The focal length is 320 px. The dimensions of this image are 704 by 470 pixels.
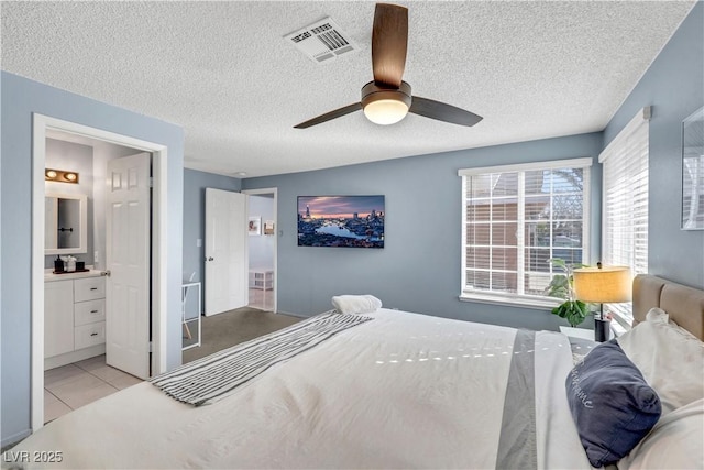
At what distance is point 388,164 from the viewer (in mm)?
4539

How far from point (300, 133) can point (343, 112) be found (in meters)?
1.66

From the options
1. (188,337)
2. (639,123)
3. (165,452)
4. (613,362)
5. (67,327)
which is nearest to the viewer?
(165,452)

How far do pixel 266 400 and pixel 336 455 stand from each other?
1.50ft

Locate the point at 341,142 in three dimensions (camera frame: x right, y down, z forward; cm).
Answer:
(-12, -106, 371)

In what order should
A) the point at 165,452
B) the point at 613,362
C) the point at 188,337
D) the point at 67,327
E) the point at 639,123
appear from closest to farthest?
the point at 165,452 < the point at 613,362 < the point at 639,123 < the point at 67,327 < the point at 188,337

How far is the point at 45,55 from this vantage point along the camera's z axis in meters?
1.91

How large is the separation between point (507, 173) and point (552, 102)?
128 cm

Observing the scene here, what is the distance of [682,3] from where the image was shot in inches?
57.6

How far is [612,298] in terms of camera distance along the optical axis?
7.03ft

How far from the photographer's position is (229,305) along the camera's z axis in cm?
572

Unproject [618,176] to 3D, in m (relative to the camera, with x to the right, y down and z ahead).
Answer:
(2.23, -0.49, 2.71)

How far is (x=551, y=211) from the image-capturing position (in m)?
3.55

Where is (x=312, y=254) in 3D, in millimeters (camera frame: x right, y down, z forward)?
(-632, 321, 5246)

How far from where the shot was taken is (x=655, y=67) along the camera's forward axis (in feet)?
6.22

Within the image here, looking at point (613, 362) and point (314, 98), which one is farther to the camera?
point (314, 98)

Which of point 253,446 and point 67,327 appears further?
point 67,327

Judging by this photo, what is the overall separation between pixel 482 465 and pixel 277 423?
28.8 inches

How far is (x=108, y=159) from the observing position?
3.86 m

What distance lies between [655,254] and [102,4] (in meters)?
3.15

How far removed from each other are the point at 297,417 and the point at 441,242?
126 inches

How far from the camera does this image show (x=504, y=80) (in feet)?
7.21

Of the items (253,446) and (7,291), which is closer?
(253,446)
